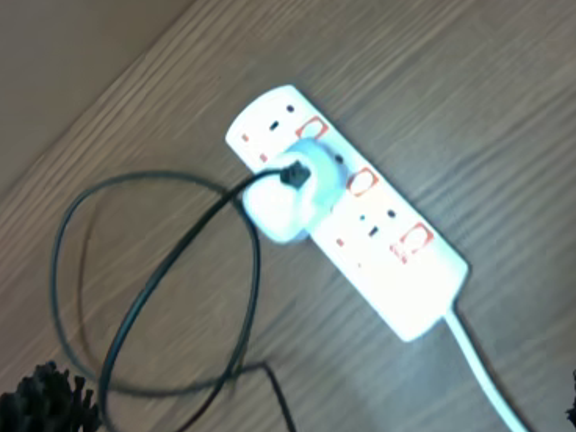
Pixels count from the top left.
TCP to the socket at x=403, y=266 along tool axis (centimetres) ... 22.6
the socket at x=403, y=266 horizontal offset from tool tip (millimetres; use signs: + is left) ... -40
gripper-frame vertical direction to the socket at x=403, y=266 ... down
